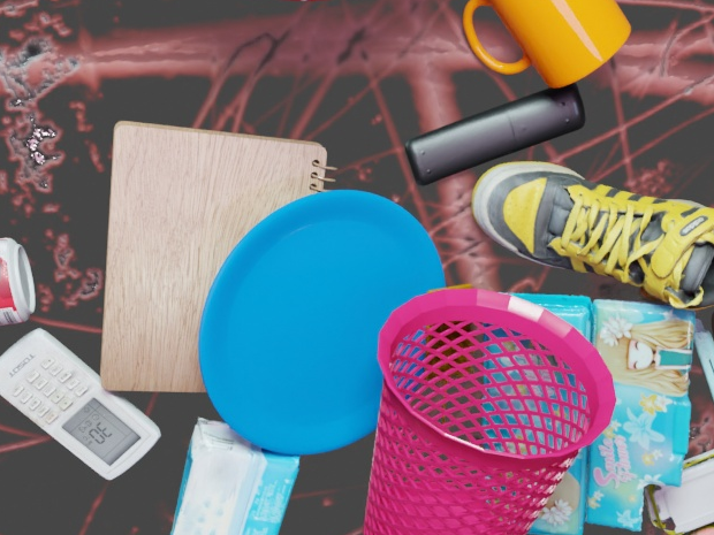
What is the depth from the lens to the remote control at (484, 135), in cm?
85.9
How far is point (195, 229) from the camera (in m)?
0.827
